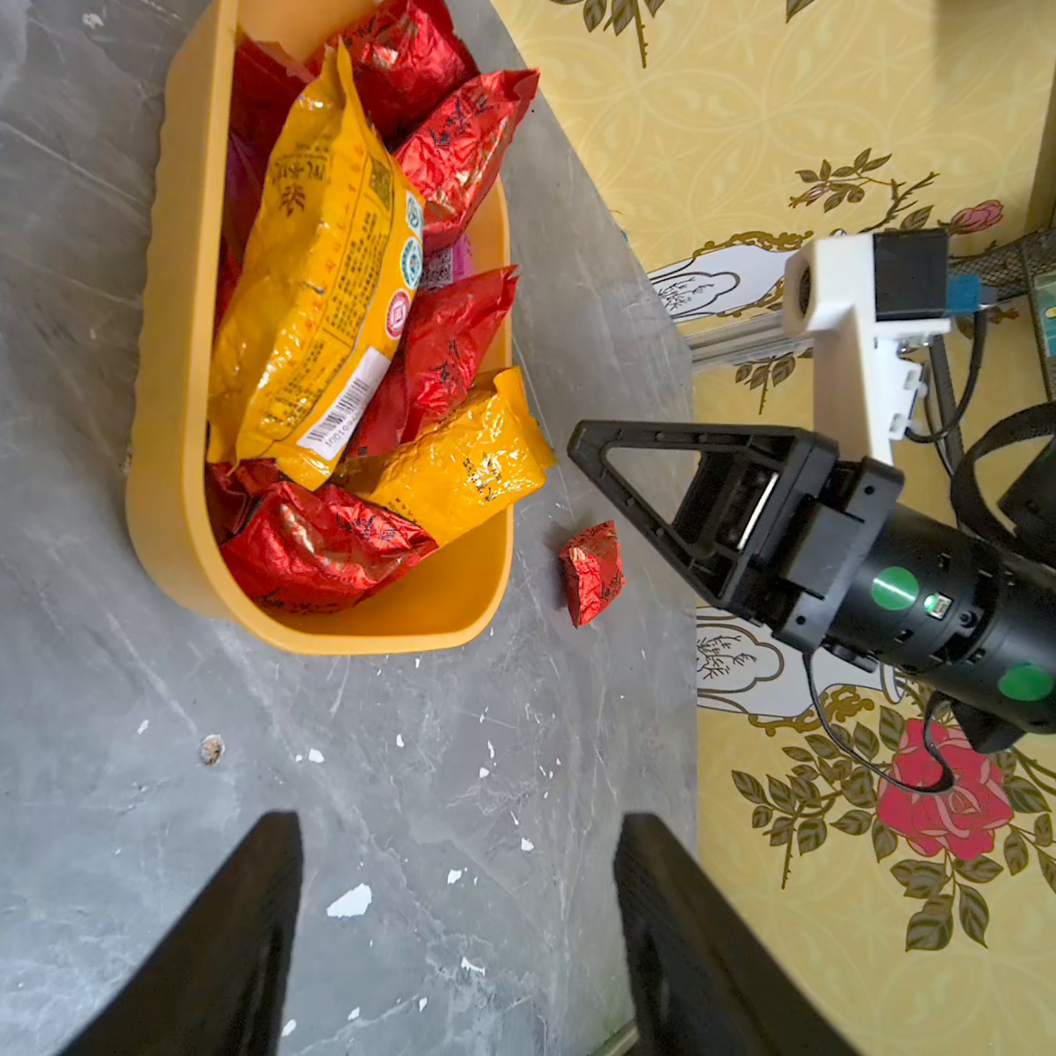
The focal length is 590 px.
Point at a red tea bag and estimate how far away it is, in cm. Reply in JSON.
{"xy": [448, 159], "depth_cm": 23.7}
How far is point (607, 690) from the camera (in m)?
0.51
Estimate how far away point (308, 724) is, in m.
0.26
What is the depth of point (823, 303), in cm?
22.3
